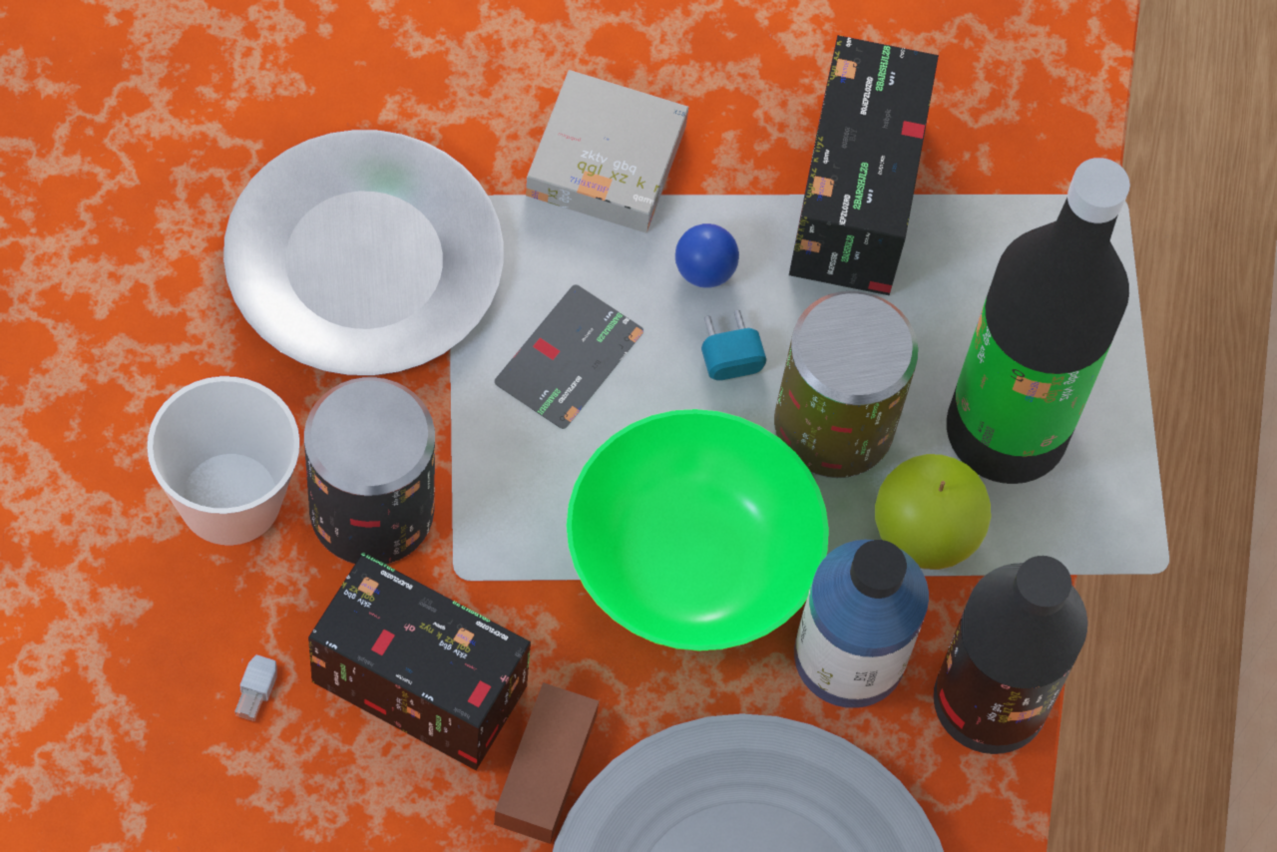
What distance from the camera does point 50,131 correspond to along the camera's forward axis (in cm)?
203.1

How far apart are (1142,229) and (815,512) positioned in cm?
112.5

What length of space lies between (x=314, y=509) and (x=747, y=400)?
0.918 ft

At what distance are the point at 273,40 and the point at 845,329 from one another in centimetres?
44.4

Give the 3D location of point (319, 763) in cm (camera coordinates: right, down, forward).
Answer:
(-18.3, 19.4, 186.3)

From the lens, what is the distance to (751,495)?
6.361ft

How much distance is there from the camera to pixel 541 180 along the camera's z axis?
200.8 cm

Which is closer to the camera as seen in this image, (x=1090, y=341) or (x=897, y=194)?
(x=1090, y=341)

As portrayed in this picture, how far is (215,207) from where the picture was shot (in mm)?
2015

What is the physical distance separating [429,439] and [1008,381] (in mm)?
332

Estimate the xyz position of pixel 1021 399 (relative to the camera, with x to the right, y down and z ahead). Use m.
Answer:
(0.220, -0.015, 1.866)

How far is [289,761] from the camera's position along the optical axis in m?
1.862

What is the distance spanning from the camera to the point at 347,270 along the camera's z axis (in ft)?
6.550

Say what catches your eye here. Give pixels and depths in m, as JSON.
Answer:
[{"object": "card", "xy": [569, 356], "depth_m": 1.984}, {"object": "plate", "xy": [363, 252], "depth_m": 2.002}]

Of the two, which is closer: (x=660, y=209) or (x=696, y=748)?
(x=696, y=748)

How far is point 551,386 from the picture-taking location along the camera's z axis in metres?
1.974

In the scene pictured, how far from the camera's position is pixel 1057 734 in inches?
74.76
